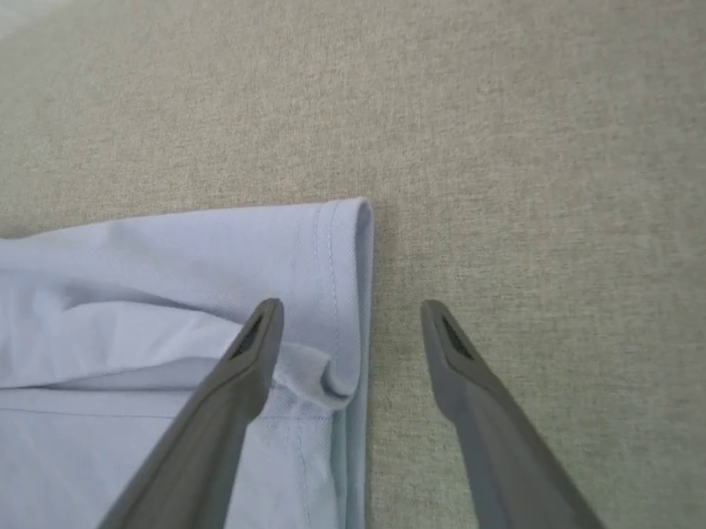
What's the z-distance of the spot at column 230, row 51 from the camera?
Estimated at 20.1 cm.

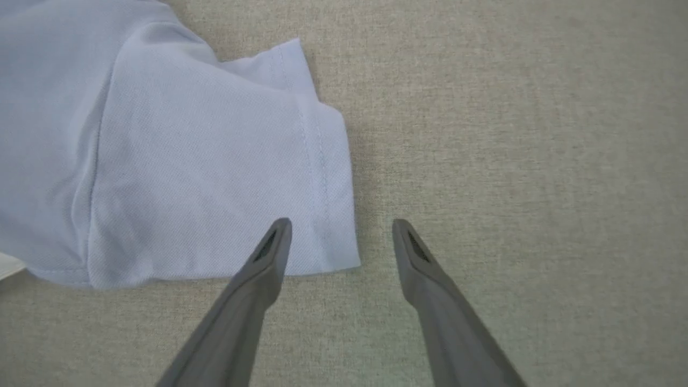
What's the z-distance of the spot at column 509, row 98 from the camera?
Estimated at 14.3 cm.

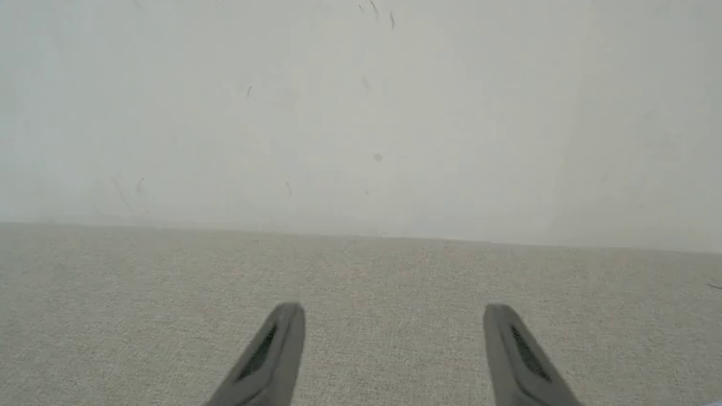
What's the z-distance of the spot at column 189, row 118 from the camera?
Estimated at 63.9 cm.

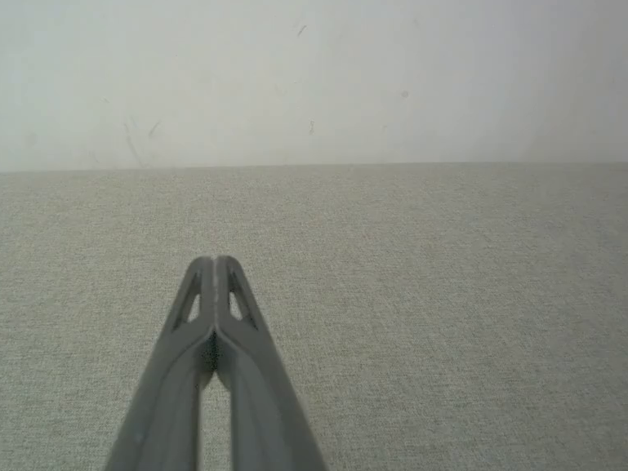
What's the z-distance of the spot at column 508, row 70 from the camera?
Estimated at 60.4 cm.

